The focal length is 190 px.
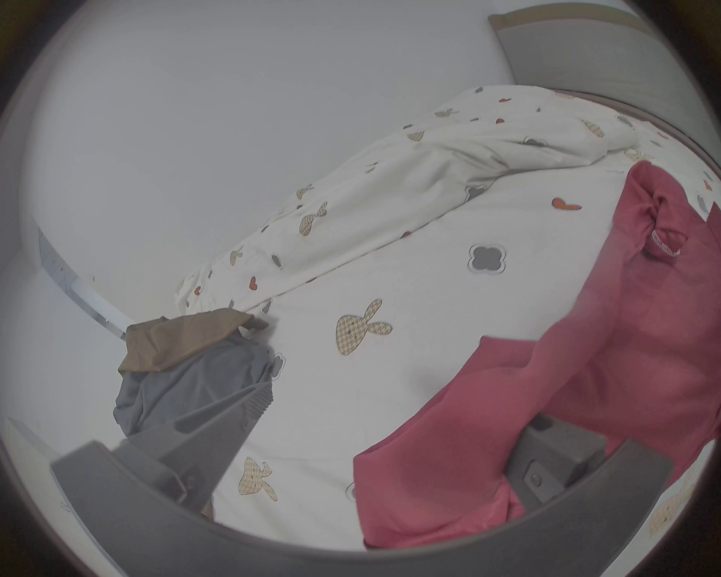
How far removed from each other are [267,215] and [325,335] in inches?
28.72

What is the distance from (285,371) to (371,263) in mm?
218

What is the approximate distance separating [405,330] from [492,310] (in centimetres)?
9.3

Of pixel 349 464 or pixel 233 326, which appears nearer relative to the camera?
pixel 349 464

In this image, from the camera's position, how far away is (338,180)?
0.565 m

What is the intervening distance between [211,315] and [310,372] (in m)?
0.249

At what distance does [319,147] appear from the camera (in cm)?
63.1

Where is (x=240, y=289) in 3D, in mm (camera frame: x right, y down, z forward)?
(-379, 1, 565)

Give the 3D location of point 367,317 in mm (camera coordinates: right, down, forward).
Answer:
(9, 37, 253)

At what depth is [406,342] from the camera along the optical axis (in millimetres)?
202

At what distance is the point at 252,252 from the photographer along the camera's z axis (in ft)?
1.846

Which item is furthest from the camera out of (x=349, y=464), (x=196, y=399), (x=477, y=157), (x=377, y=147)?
(x=377, y=147)

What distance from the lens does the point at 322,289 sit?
348 millimetres

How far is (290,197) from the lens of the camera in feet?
2.330

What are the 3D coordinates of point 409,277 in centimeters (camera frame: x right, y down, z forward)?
(6.6, -1.6, 25.2)

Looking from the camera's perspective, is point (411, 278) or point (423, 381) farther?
point (411, 278)

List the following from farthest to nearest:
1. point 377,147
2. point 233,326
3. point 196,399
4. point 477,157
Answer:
point 377,147
point 233,326
point 477,157
point 196,399

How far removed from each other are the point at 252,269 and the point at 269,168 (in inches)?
17.11

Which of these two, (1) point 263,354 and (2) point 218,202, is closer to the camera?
(1) point 263,354

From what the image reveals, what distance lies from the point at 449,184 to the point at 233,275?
681mm

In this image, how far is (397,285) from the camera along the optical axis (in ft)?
0.845

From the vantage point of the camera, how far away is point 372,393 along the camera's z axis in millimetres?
186

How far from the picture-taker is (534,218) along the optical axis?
0.188m
